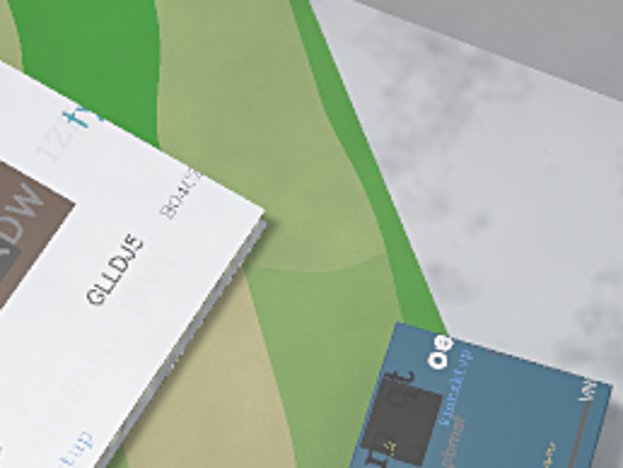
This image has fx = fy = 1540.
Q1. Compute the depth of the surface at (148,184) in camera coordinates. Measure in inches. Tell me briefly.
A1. Close to 20.9 inches.

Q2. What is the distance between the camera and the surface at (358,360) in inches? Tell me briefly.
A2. Roughly 20.4 inches.

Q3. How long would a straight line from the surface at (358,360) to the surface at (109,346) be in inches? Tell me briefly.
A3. About 3.3 inches.

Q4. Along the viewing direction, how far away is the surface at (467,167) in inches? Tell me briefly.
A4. 21.3 inches, roughly.

